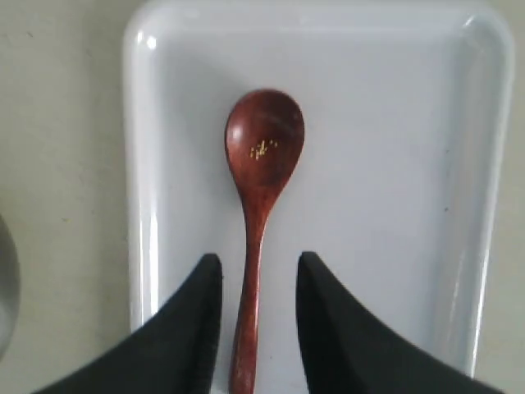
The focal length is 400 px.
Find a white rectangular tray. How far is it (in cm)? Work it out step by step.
Location: (385, 206)
Endpoints: (128, 197), (495, 197)
Apparent size = 495 - 128 = 367 px
Real size ≈ 20.2 cm
Distance = focal length · real size / apparent size = 400 · 20.2 / 367 = 22.0 cm
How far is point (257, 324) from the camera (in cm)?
23.1
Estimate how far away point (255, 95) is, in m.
0.208
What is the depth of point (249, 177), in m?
0.211
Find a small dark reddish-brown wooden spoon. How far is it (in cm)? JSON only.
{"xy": [261, 164], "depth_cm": 21.0}
